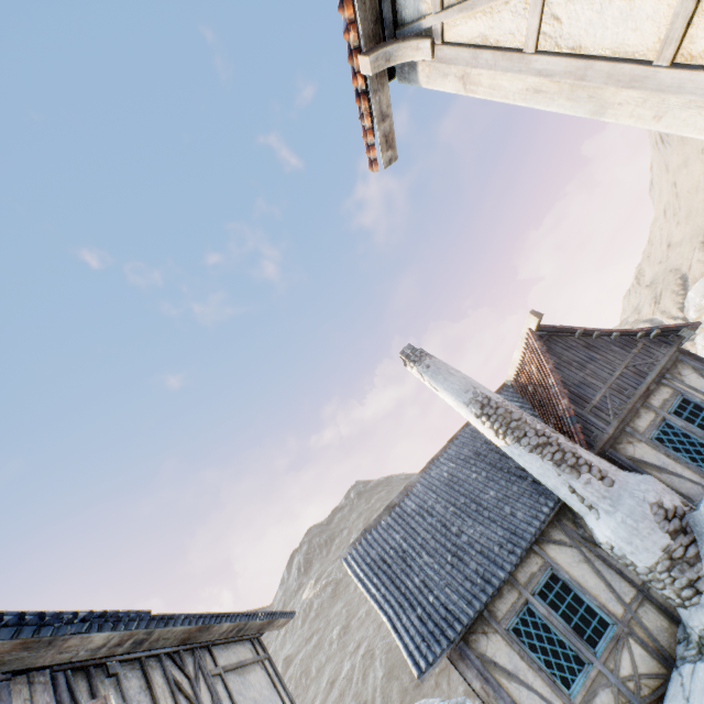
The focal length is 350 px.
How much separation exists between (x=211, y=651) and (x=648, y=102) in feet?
28.9

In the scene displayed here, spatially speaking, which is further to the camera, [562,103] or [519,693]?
[519,693]

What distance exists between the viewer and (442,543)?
852 centimetres

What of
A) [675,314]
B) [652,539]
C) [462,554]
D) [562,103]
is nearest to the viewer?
[562,103]

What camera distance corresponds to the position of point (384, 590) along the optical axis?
27.4ft

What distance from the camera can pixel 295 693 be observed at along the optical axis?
47.9 meters

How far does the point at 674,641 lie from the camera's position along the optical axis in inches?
254

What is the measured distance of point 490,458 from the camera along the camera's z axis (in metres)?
9.89

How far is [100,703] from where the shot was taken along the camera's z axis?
3.22m

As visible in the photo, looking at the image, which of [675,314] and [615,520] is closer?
[615,520]

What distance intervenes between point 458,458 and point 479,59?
9673 mm

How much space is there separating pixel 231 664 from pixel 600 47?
923 centimetres

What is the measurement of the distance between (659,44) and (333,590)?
85890mm

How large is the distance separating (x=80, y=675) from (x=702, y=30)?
740cm

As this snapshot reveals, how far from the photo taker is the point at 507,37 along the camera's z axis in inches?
109

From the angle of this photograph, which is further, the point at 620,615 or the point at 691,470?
the point at 691,470

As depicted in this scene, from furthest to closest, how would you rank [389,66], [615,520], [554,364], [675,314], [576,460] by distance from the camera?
1. [675,314]
2. [554,364]
3. [576,460]
4. [615,520]
5. [389,66]

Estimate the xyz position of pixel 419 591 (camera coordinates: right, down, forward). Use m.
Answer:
(1.50, 5.30, 7.80)

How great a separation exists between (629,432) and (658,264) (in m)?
69.3

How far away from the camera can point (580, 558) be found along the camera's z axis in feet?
24.3

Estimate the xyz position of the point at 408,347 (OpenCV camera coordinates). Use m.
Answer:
(1.63, -0.14, 10.13)

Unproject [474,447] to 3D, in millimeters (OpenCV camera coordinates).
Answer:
(3656, 2836, 10492)

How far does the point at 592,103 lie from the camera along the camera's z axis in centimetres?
268
